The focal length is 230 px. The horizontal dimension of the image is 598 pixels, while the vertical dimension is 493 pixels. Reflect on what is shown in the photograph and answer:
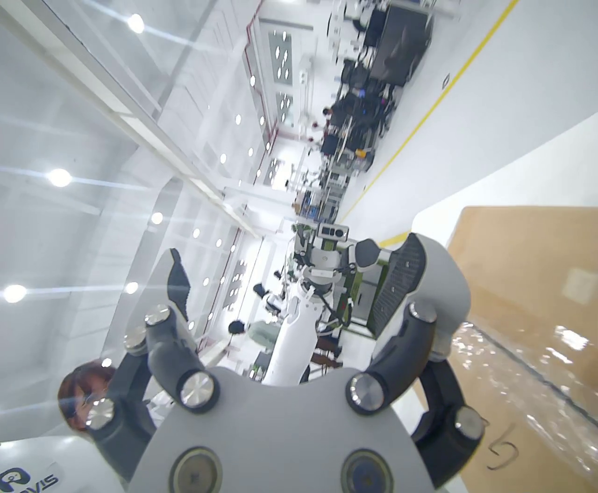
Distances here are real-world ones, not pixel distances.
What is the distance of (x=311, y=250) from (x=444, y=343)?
343 millimetres

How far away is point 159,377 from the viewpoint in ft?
0.20

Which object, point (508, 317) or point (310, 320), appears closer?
point (508, 317)

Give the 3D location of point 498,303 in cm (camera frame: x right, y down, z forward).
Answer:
(19.2, 6.1, 18.7)

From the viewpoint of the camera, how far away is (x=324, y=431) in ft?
0.17

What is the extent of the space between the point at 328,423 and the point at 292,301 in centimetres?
45.4

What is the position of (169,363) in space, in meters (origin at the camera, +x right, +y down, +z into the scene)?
(-0.034, 0.036, 0.062)

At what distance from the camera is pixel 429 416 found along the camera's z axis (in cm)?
6.5

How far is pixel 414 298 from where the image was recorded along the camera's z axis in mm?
77

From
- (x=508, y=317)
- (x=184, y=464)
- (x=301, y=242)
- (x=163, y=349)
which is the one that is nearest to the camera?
(x=184, y=464)

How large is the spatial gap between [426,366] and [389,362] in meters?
0.02

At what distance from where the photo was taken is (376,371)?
0.06m

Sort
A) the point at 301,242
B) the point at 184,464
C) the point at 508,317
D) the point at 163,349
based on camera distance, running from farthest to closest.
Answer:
the point at 301,242
the point at 508,317
the point at 163,349
the point at 184,464

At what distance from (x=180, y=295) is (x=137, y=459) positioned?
5.5cm

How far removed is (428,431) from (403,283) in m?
0.05

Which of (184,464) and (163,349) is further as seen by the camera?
(163,349)

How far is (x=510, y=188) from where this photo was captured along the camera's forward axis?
0.37 meters

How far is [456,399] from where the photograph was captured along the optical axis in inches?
2.51

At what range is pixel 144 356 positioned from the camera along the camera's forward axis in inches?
2.88

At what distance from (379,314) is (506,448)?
0.18 meters

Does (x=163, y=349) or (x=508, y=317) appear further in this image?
(x=508, y=317)

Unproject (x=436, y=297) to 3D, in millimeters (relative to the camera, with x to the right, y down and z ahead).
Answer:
(52, 21, 75)

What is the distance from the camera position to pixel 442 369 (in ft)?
0.23
